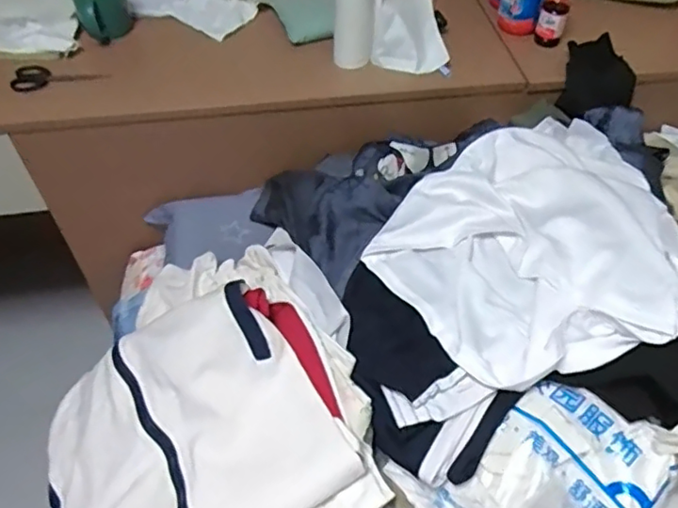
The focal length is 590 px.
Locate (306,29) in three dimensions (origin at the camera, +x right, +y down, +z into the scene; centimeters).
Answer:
(-5.5, -38.1, 101.1)

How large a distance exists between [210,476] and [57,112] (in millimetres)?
590

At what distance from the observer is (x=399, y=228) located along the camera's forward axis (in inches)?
30.91

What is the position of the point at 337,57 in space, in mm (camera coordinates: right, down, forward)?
(-2, -321, 974)

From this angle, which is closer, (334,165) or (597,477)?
(597,477)

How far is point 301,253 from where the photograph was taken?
2.567 feet

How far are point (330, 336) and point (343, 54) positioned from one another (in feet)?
1.63

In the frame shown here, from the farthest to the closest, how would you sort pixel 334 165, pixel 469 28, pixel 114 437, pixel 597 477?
1. pixel 469 28
2. pixel 334 165
3. pixel 114 437
4. pixel 597 477

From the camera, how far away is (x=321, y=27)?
1011 mm

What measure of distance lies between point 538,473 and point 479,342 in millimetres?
141

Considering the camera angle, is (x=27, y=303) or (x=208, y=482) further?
(x=27, y=303)

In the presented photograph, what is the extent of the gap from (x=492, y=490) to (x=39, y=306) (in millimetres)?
1309

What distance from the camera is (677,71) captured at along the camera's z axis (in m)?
1.01

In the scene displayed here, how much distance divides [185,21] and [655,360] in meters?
0.95

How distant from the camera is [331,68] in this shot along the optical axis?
98.2 cm

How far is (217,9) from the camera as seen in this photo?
107.6 centimetres

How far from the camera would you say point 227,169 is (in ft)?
3.71

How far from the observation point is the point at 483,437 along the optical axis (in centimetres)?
60.1

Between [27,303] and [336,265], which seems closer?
[336,265]

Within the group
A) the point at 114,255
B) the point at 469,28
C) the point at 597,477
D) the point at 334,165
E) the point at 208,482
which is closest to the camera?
the point at 597,477

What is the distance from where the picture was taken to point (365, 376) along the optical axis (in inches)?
26.09

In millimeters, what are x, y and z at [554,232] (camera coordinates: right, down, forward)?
(264, -26, 725)

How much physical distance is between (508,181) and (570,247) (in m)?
0.14
